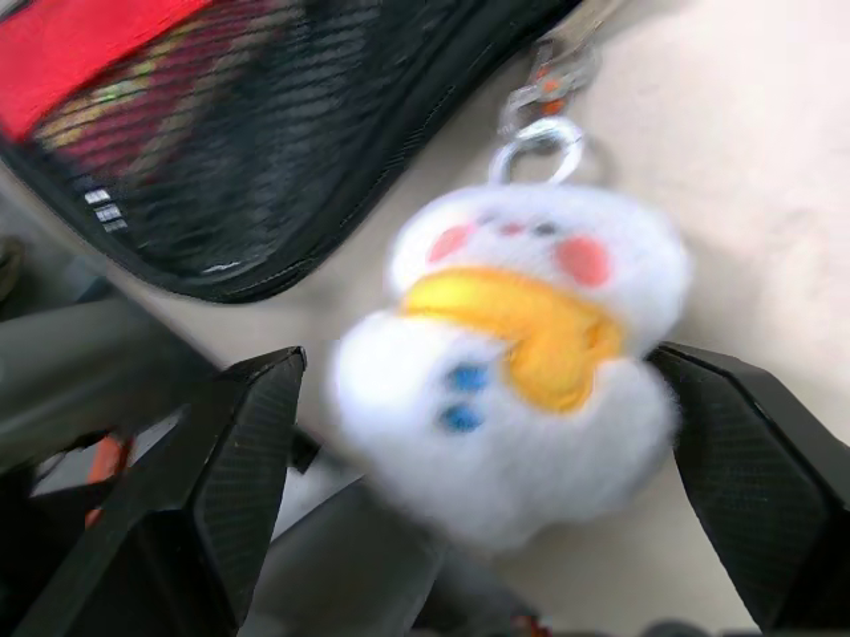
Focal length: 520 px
Looking through the camera, the small white plush charm is about 79 millimeters away.
The small white plush charm is approximately 55 millimeters in width.
